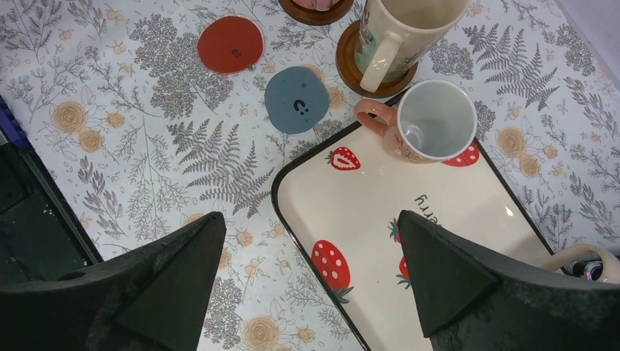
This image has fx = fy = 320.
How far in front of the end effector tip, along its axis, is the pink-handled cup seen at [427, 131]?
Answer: Still 21.8 centimetres.
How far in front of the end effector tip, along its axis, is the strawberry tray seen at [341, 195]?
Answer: Still 16.0 centimetres.
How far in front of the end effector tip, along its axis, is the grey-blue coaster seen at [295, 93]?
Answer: Still 26.9 centimetres.
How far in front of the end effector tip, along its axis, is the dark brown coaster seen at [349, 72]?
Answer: Still 28.8 centimetres.
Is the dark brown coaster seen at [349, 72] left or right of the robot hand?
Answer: Right, I think.
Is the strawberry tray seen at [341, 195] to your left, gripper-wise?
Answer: Nope.
